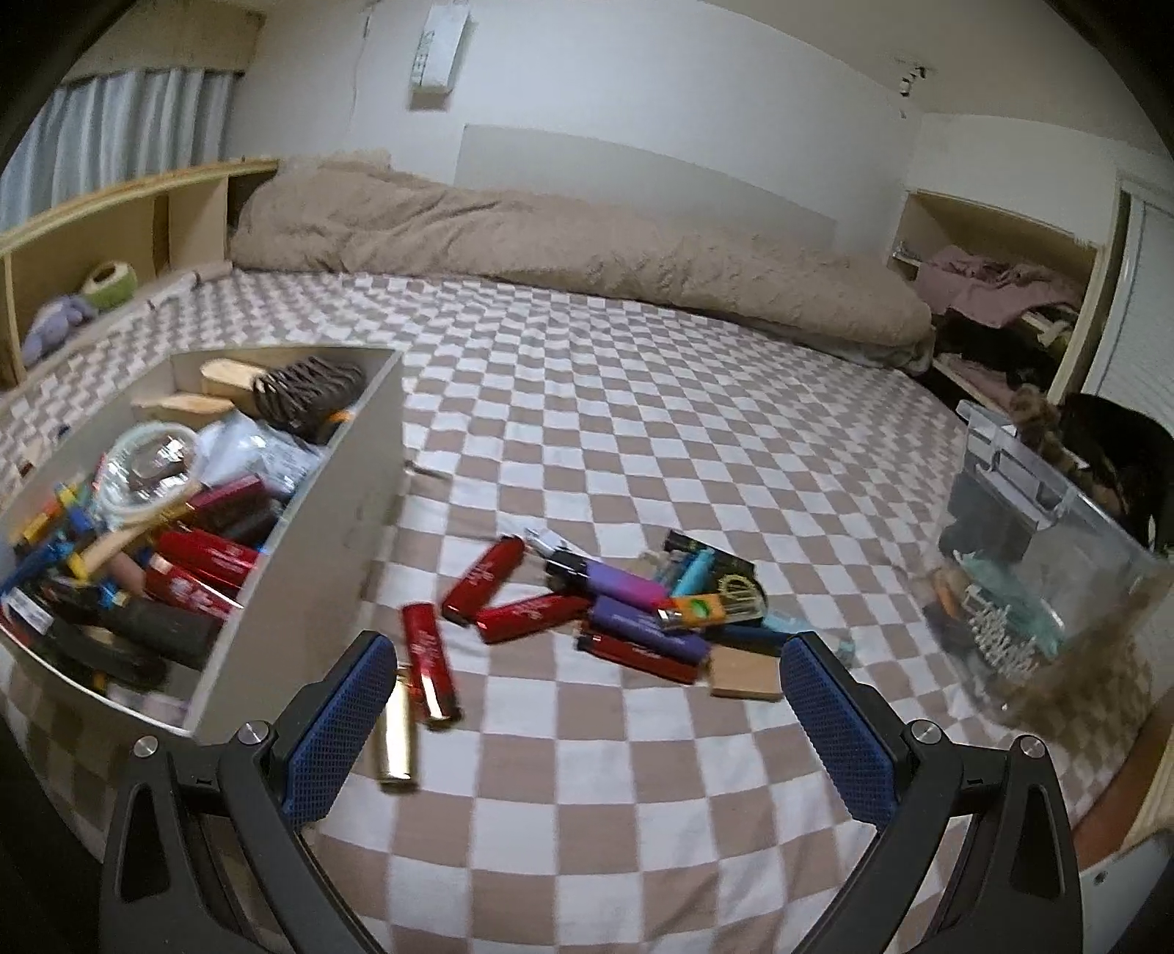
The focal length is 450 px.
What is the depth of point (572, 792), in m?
0.196
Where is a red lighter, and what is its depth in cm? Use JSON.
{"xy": [503, 558], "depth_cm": 30.9}
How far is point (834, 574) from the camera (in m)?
0.369
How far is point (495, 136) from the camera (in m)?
0.930
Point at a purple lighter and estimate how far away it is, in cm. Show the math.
Position in the image: (609, 617)
Edge pixels: (591, 608), (707, 655)
Apparent span = sqrt((707 - 591)^2 + (655 - 608)^2) = 125 px
Actual span ≈ 7.9 cm
Depth = focal length * actual span / apparent span = 450 * 7.9 / 125 = 28.4 cm
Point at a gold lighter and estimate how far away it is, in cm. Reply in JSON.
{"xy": [397, 723], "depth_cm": 19.9}
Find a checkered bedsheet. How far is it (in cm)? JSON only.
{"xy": [596, 806], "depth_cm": 19.1}
